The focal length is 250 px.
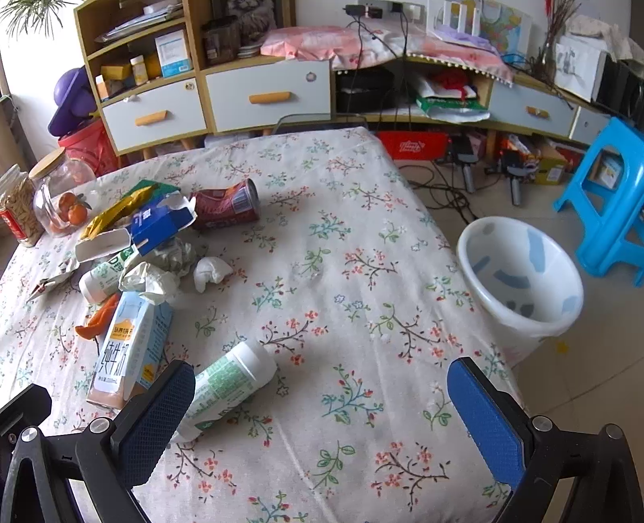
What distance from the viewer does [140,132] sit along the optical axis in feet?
2.524

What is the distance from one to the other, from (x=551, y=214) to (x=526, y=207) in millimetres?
131

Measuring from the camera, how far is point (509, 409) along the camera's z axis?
0.067 m

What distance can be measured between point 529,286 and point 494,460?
1.330 feet

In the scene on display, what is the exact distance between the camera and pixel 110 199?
0.408 m

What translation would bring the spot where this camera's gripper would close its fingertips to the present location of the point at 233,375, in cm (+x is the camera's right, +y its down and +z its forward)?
(-6.4, 4.0, 6.0)

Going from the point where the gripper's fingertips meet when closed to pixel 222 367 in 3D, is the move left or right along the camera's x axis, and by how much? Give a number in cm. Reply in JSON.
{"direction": "left", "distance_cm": 7.3}

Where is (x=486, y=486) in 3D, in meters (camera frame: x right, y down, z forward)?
(0.127, 0.166, 0.143)

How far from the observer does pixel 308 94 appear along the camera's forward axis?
29.78 inches

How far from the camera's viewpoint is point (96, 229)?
0.871ft

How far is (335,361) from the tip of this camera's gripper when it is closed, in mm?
105

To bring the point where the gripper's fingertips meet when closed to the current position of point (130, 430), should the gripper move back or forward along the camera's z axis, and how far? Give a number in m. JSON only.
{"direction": "back", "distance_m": 0.071}

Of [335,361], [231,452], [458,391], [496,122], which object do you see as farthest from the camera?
[496,122]

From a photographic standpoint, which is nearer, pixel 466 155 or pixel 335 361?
pixel 335 361

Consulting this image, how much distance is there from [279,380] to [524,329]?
0.820 feet

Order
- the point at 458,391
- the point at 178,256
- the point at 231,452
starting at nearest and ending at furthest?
the point at 458,391, the point at 231,452, the point at 178,256

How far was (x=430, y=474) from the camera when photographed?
0.520 ft

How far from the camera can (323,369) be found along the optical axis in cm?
22.2

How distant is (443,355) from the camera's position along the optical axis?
221 millimetres

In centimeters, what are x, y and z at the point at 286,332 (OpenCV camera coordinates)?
(-3.0, 5.5, 24.5)

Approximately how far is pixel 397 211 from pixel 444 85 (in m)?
0.864

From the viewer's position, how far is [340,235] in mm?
319

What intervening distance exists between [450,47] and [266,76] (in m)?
0.641

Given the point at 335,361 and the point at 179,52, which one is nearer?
the point at 335,361

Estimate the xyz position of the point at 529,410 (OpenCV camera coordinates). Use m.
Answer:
(0.436, 0.294, 0.423)

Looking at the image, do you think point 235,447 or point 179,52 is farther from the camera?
point 179,52

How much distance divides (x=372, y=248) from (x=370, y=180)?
13.2 cm
